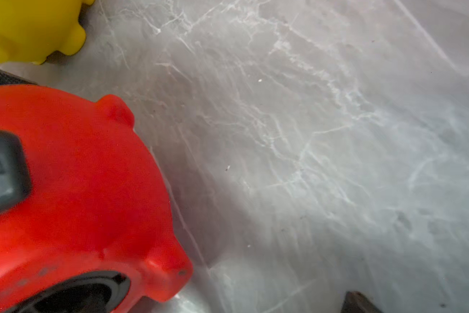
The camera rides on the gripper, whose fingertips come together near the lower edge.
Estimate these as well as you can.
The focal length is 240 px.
Lining my fingers up with the smooth yellow piggy bank takes a sideways move of 0.15 meters to the left.
Seen from the wrist camera, the smooth yellow piggy bank sits off the gripper axis vertically, at 0.11 meters up.
The camera is separated from the smooth yellow piggy bank by 0.17 meters.
